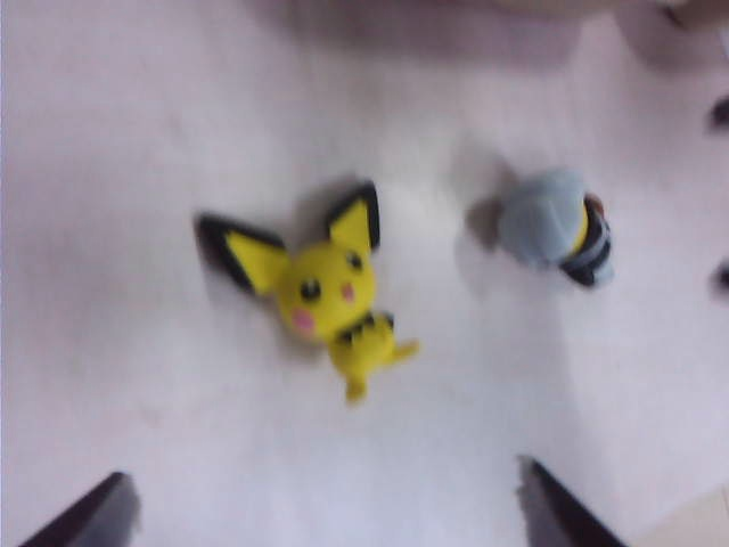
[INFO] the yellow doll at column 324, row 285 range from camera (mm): 160
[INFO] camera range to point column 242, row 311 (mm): 176
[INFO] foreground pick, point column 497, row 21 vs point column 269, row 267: point column 269, row 267
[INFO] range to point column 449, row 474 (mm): 204
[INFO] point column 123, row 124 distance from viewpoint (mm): 167
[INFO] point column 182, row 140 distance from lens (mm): 174
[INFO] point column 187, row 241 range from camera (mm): 171
